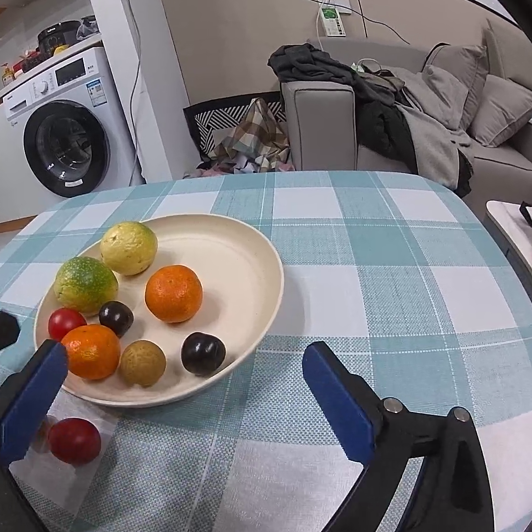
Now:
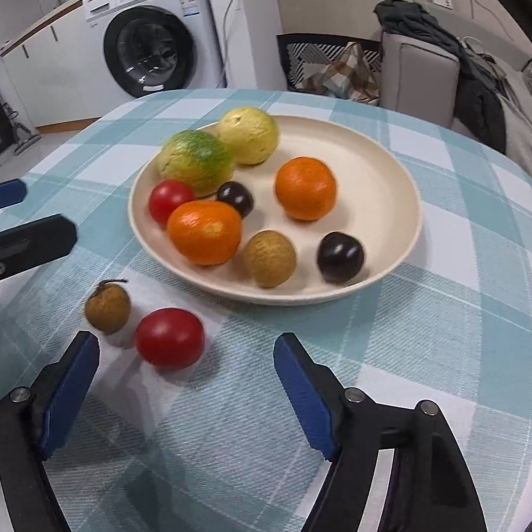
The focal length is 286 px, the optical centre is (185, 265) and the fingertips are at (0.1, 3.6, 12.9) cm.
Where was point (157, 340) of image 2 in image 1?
[63, 444]
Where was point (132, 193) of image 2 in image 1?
[36, 320]
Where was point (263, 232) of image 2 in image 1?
[136, 344]
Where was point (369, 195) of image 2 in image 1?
[244, 278]
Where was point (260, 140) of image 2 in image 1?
[135, 253]
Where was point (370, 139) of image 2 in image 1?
[242, 222]
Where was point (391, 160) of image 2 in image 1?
[262, 239]
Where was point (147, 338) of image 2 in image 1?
[56, 443]
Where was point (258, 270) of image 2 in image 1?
[134, 378]
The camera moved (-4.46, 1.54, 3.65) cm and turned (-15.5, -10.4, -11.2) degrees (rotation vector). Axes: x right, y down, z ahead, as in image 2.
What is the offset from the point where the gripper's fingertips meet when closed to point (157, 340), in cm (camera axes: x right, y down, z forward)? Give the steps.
Match in image 1: (63, 444)
Lens distortion: too large to triangulate
Depth by eye ≈ 11.8 cm
Right of the camera = (x - centre x) · depth / focal length = (157 - 185) · 11.8 / 286 = -1.2 cm
Down from the camera = (y - centre y) · depth / focal length = (340 - 265) · 11.8 / 286 = 3.1 cm
From the fingertips = (right, down, depth) - fingertips = (-1.2, 3.1, 11.8) - (0.1, 3.6, 12.9) = (-1.3, -0.5, -1.1) cm
Would closing now pinch that exact spot? yes
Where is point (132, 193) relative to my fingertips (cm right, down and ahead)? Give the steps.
Match in image 1: (36, 320)
Lens distortion: too large to triangulate
Depth by eye ≈ 18.6 cm
Right of the camera ≈ -3.5 cm
Down from the camera ≈ -4.9 cm
From the fingertips = (right, down, depth) - fingertips = (-3.5, -4.9, 18.6) - (0.1, 3.6, 12.9) = (-3.6, -8.5, 5.7) cm
Would closing now pinch that exact spot? no
